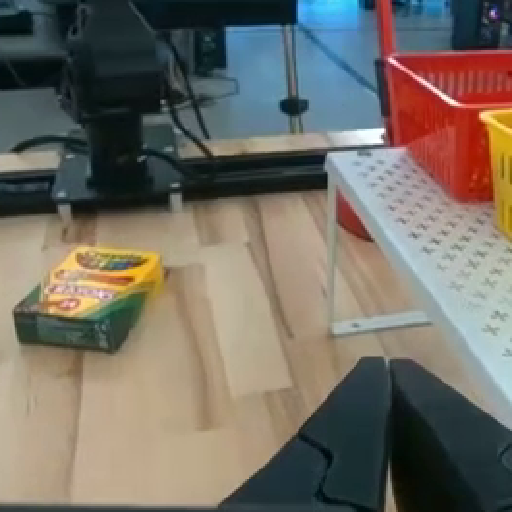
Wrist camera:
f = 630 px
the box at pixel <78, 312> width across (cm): 8.2
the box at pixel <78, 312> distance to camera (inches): 17.1
